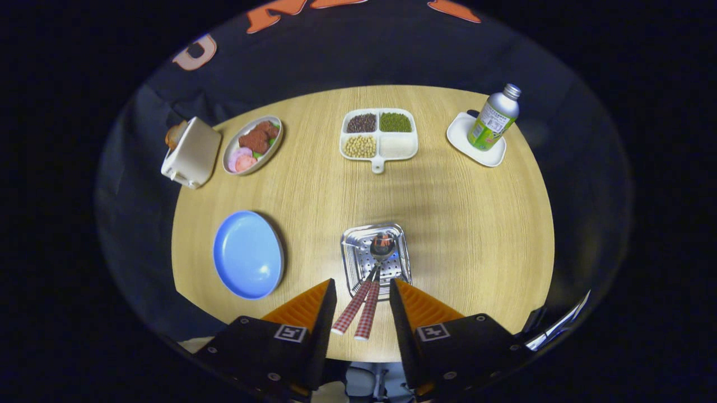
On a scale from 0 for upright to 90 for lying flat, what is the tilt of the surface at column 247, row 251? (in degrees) 87
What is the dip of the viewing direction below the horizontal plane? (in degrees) 71
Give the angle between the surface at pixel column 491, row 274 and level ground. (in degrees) 0
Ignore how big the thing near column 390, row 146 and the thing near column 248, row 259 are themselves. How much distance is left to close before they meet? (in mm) 208
